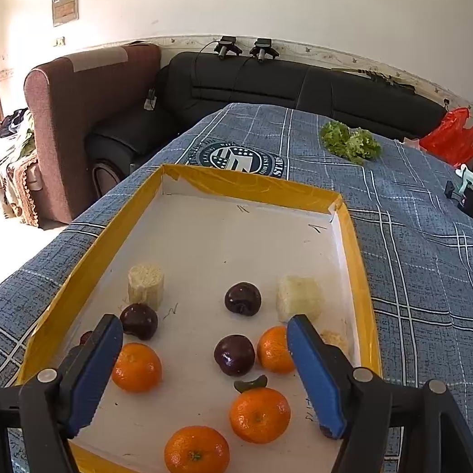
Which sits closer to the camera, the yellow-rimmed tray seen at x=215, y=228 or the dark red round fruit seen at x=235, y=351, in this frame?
I'd say the dark red round fruit.
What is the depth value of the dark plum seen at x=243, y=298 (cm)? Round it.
Depth: 21 cm.
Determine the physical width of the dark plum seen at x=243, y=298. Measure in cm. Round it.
Looks like 3 cm.
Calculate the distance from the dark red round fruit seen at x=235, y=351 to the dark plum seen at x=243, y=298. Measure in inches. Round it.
That's roughly 2 in.
